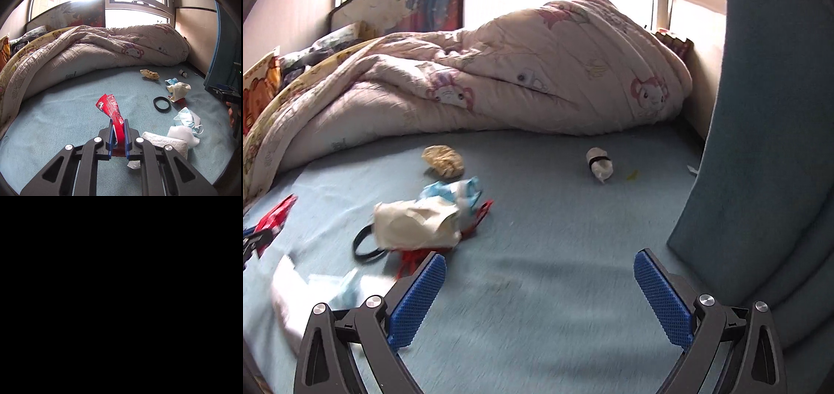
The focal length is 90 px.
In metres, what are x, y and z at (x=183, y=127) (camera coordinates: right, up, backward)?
(0.100, -0.042, -0.114)

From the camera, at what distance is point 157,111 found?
21.6 cm

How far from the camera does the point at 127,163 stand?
127 millimetres

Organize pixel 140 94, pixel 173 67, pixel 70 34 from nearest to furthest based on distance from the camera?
pixel 140 94
pixel 70 34
pixel 173 67

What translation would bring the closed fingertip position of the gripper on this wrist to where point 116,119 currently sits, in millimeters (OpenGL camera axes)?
(-3, 11, 16)

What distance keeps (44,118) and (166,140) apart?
11.25 inches

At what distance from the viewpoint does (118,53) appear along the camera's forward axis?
1.227 feet

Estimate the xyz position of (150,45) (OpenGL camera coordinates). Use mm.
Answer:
(149, 262, -371)

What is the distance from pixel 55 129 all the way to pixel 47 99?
0.468 feet

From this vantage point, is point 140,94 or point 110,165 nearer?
point 110,165

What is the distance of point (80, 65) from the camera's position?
0.313 m

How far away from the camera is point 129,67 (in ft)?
1.399

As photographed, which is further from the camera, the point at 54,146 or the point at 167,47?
the point at 167,47

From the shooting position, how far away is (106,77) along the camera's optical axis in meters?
0.348

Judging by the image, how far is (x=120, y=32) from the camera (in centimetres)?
43.7

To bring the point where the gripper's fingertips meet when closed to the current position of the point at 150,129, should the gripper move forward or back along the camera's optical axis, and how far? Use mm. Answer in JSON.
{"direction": "forward", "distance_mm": 48}

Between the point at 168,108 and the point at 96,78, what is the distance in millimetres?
269

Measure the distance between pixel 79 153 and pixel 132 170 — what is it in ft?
0.332

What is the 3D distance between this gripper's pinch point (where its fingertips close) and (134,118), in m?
0.077

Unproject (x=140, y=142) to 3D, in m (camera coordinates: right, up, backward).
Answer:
(0.019, -0.037, -0.075)

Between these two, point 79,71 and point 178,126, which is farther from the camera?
point 79,71

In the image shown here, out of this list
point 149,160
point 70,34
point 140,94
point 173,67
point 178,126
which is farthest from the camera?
point 173,67

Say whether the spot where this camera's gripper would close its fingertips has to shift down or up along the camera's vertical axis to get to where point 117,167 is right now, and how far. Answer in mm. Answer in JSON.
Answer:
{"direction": "down", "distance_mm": 74}

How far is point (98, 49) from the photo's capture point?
32.5cm

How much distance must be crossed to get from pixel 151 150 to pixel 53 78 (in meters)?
0.366

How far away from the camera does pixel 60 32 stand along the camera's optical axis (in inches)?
11.44

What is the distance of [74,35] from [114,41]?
0.191m
